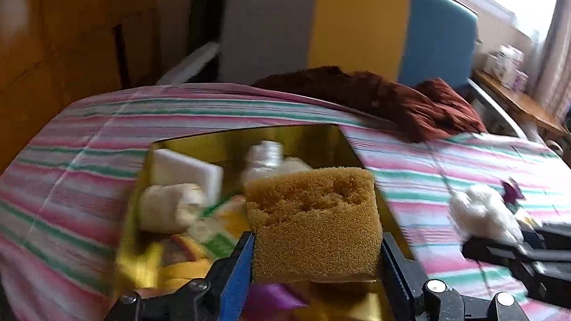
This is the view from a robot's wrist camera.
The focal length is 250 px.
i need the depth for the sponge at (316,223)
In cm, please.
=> 11.6 centimeters, roughly.
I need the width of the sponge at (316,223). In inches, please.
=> It measures about 2.4 inches.
